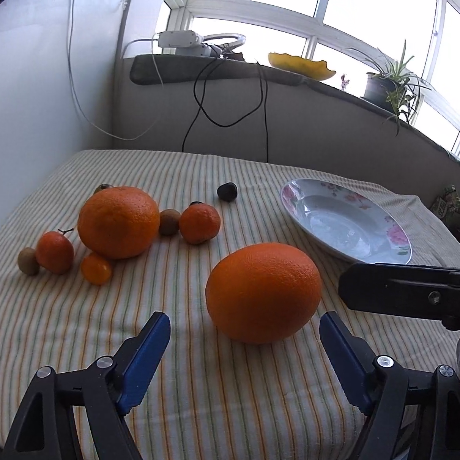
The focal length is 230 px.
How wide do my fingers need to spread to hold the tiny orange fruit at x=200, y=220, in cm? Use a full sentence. For the tiny orange fruit at x=200, y=220, the width is 3.9 cm.
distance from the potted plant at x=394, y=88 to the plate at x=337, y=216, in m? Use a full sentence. The segment joining the potted plant at x=394, y=88 and the plate at x=337, y=216 has a length of 0.510 m.
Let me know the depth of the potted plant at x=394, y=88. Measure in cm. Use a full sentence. The z-distance from the camera to the potted plant at x=394, y=88 is 42.3 cm.
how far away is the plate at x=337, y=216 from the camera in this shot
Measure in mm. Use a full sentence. The distance from the camera to the plate at x=337, y=216 is 297 mm.
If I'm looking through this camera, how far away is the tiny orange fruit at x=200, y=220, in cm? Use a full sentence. Measured from the camera, the tiny orange fruit at x=200, y=220 is 20.1 cm away.
